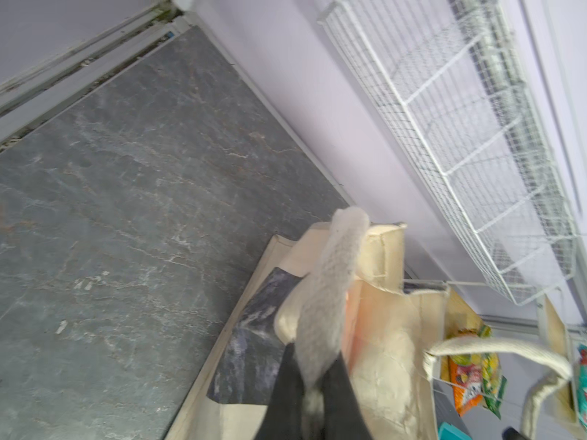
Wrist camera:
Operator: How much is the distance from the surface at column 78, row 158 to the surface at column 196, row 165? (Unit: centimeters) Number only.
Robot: 15.2
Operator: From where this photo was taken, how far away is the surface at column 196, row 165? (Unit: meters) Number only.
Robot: 0.438
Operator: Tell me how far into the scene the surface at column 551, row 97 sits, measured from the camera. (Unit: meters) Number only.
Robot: 0.336
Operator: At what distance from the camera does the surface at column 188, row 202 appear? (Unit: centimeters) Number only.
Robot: 42.2
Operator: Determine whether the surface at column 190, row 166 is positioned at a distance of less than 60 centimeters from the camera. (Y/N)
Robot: Y
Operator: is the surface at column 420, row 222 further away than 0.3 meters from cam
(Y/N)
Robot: Y
